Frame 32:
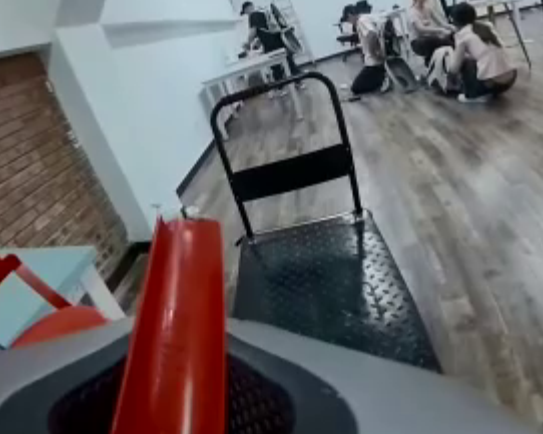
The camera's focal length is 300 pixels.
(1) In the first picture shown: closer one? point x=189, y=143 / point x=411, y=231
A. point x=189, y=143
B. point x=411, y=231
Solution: B
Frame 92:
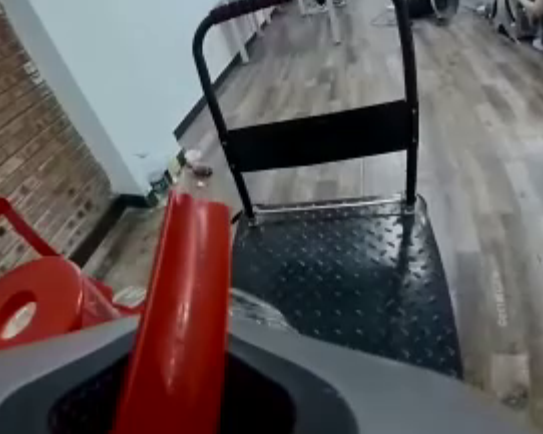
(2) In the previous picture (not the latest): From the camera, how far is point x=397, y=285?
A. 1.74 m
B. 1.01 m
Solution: B
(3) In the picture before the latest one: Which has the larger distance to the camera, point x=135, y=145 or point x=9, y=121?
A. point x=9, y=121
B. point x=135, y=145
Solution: B
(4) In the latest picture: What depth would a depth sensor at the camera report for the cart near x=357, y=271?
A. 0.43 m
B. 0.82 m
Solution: B
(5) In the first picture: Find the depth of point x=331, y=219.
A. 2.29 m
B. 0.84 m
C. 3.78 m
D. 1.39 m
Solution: D
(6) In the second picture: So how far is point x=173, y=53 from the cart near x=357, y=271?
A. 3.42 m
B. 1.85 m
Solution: B
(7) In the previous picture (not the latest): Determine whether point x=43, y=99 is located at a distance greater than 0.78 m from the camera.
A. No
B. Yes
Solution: B
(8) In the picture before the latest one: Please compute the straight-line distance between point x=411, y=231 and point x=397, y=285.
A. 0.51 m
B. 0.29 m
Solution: A
